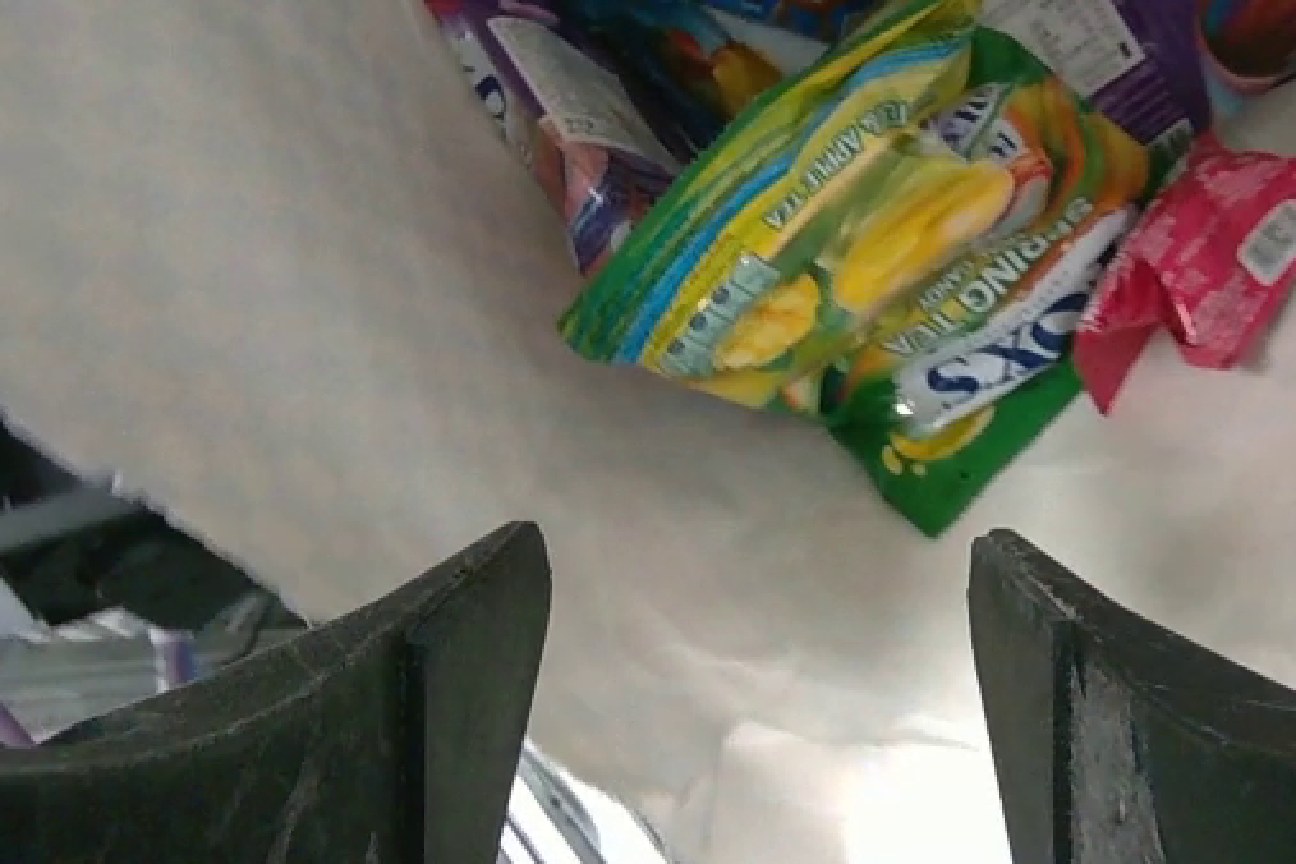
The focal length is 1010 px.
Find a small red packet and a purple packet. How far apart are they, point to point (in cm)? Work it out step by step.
Small red packet: pixel (1212, 262), depth ~ 25.2 cm
Purple packet: pixel (563, 108), depth ~ 26.1 cm
Gap in the image plane ~ 17.1 cm
Depth gap = 26.1 - 25.2 = 0.9 cm
Total distance = sqrt(gap in the image plane**2 + depth gap**2) = sqrt(17.1**2 + 0.9**2) = 17.1 cm
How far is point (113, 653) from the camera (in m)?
0.457
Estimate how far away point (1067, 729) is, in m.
0.099
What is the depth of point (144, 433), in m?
0.198
